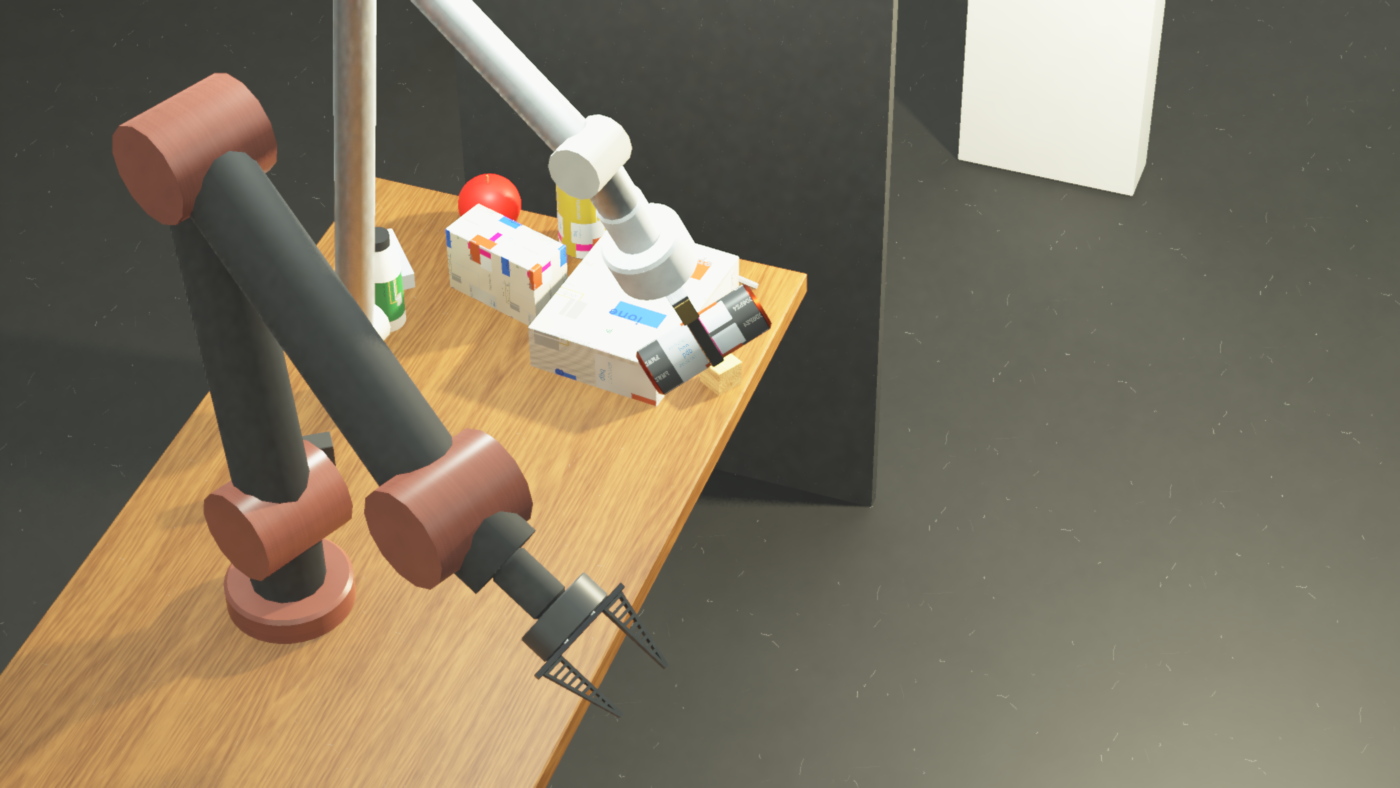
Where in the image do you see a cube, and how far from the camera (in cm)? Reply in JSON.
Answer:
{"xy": [723, 375], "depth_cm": 318.6}

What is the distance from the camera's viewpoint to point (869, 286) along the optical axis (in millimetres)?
3728

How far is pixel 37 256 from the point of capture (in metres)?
4.417

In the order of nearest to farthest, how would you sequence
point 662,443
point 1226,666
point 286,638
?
point 286,638 < point 662,443 < point 1226,666

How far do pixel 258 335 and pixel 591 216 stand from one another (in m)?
0.701

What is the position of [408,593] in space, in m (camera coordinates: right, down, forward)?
(-0.303, 0.208, 2.978)

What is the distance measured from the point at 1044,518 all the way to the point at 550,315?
1.025 meters

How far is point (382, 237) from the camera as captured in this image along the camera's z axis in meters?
3.218

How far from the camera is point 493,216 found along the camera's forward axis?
3305 millimetres

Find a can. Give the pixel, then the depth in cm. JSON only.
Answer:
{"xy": [684, 351], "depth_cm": 284.7}

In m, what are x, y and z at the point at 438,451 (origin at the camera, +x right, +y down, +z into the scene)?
(-0.230, 0.051, 2.519)

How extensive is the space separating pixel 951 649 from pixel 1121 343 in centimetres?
68.1

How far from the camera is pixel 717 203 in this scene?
12.230 ft

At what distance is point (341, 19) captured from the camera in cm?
281.3

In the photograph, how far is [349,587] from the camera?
9.647 feet

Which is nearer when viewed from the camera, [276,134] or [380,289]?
[380,289]

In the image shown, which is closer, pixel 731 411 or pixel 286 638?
pixel 286 638

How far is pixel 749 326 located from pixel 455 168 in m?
1.802

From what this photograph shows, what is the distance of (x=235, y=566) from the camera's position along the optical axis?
2.893 metres
